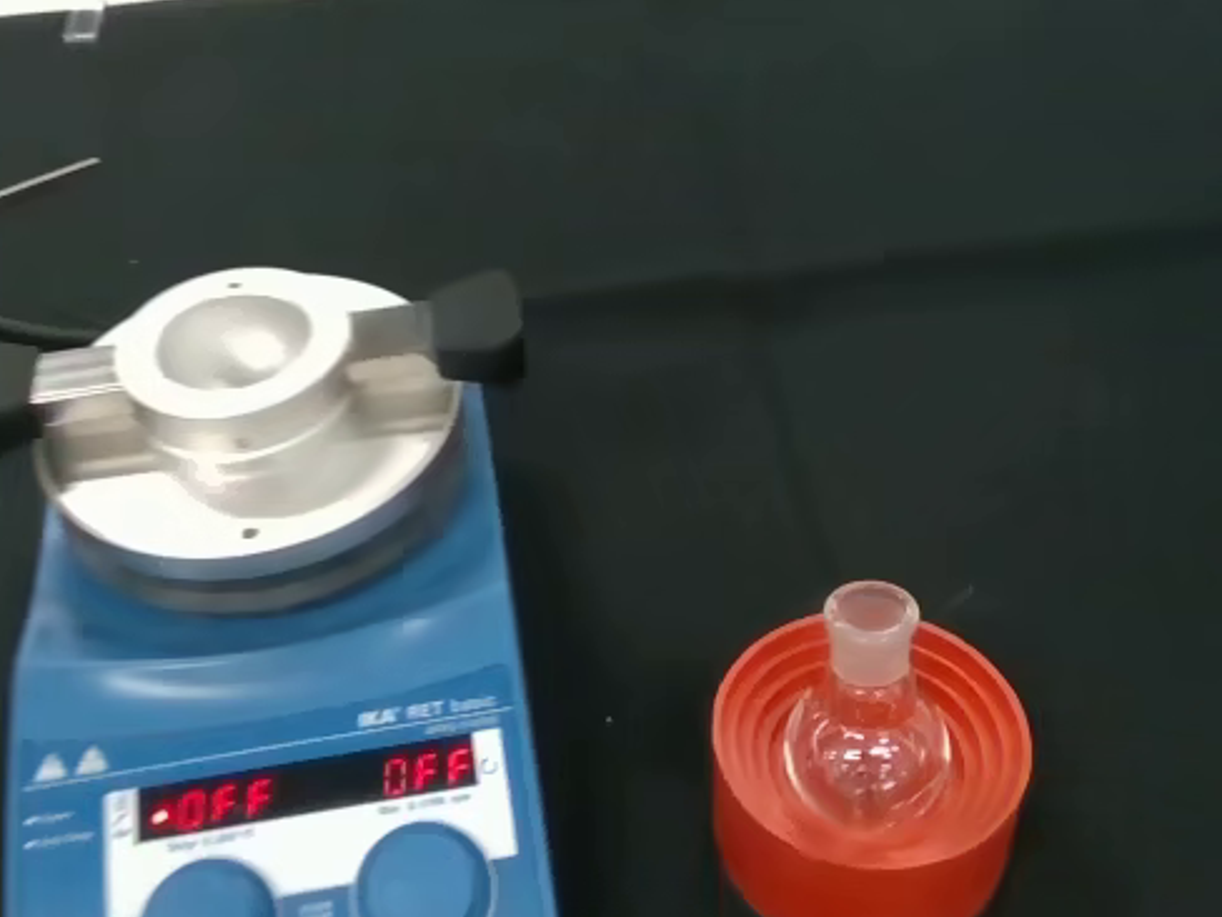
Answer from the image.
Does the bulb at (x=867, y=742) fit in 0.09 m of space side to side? Yep
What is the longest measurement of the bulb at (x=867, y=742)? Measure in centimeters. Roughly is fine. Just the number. 8
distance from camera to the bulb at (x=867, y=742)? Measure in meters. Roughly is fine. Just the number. 0.45
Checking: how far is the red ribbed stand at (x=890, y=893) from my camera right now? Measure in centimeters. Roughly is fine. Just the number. 44
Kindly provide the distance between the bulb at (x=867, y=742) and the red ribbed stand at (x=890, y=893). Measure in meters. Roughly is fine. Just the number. 0.04
